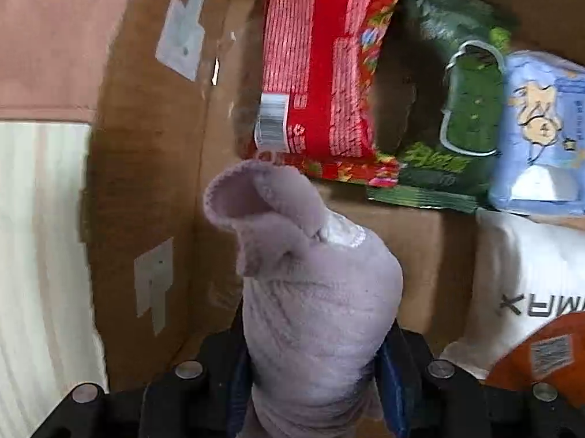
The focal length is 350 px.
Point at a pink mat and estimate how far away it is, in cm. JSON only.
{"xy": [43, 9], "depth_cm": 18.5}
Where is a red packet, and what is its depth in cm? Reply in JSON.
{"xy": [321, 61], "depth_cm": 15.0}
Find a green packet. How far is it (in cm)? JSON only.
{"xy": [465, 95], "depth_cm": 14.7}
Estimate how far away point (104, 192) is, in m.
0.113
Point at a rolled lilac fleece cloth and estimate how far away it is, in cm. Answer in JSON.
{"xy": [309, 297], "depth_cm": 7.4}
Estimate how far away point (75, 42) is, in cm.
19.1
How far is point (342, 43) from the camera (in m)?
0.147
